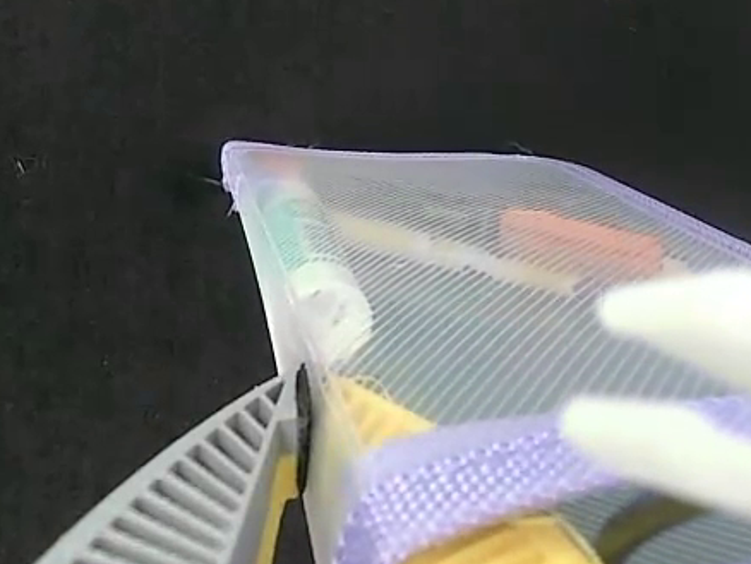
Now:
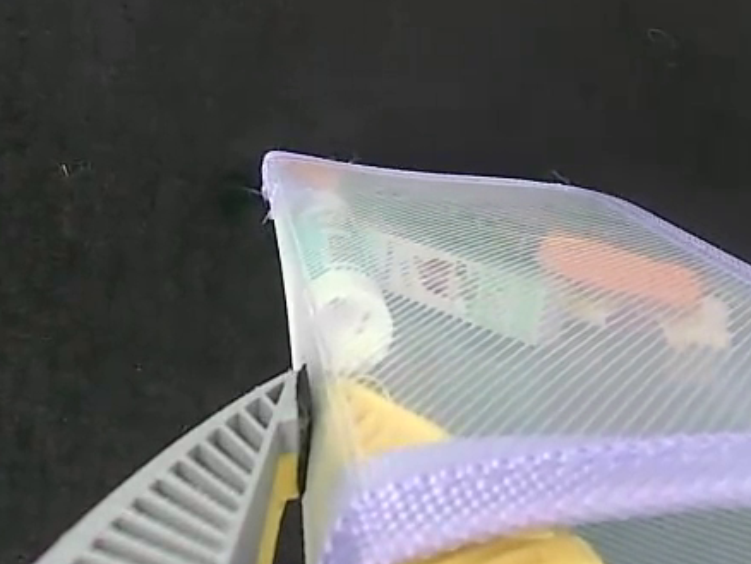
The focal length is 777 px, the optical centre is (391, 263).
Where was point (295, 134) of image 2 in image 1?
[251, 120]
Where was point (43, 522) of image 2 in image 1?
[18, 518]
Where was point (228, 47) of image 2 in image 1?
[178, 33]
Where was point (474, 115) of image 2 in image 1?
[431, 91]
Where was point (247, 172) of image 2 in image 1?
[205, 161]
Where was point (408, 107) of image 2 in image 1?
[364, 85]
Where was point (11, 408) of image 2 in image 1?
out of view
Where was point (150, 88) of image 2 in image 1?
[100, 78]
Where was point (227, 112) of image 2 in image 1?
[180, 99]
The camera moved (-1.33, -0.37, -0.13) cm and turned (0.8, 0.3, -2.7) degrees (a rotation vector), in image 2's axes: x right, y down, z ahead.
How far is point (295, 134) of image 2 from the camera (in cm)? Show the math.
Same point in image 1: (251, 120)
Lens distortion: small
With the camera's turn undone = (251, 120) rotated by (-0.8, -0.3, 2.7) degrees = (254, 125)
Parallax in x = 254 − 295 = -41 px
Pixels from centre = 254 − 391 = -137 px
Depth = (focal length × move right − pixels from centre × move ahead) ÷ parallax = (777 × (-1.33) − (-137) × (-0.13)) ÷ (-41) = (-1033.41 − 17.81) ÷ (-41) = -1051.22 ÷ (-41) = 25.6 cm
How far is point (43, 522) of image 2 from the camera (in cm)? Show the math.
Same point in image 1: (18, 518)
Lens distortion: small
With the camera's turn undone = (18, 518) rotated by (-0.8, -0.3, 2.7) degrees = (-1, 513)
Parallax in x = -1 − 43 = -44 px
Pixels from centre = -1 − 391 = -392 px
Depth = (focal length × move right − pixels from centre × move ahead) ÷ parallax = (777 × (-1.33) − (-392) × (-0.13)) ÷ (-44) = (-1033.41 − 50.96) ÷ (-44) = -1084.37 ÷ (-44) = 24.6 cm
